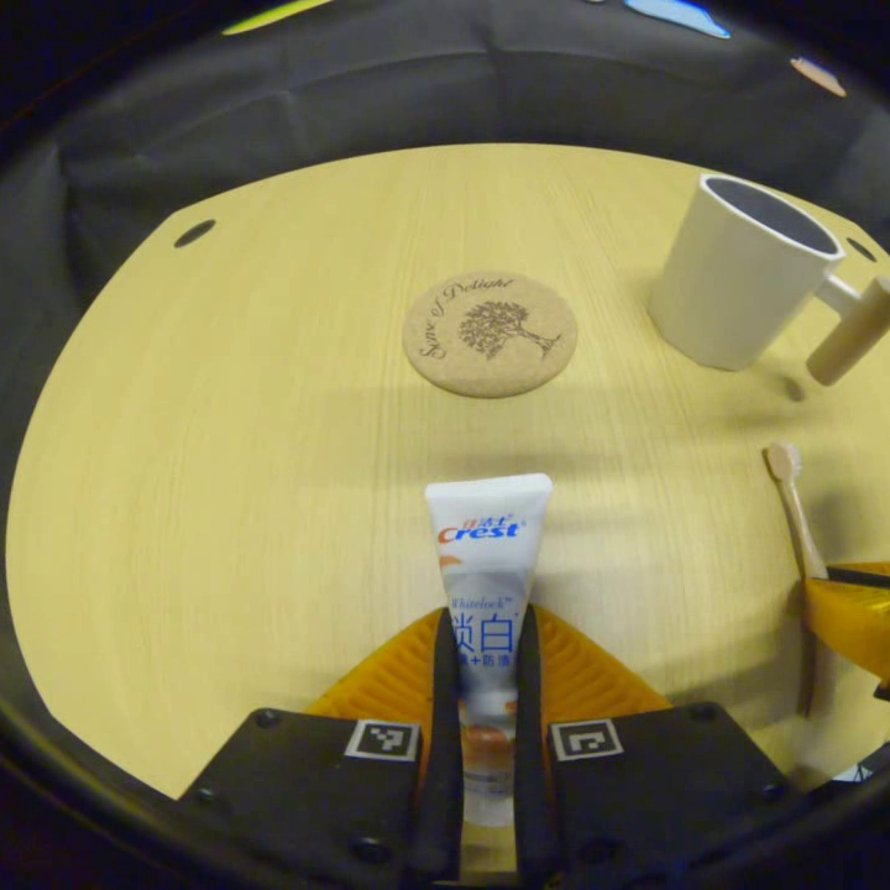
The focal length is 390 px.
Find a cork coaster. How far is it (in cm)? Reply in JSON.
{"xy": [490, 323], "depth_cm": 20.0}
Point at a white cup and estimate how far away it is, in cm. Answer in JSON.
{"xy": [753, 257], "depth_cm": 11.4}
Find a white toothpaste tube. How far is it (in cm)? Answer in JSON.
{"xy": [490, 511], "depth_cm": 13.1}
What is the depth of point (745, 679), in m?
0.123
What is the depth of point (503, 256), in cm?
23.1
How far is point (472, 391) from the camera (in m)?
0.183
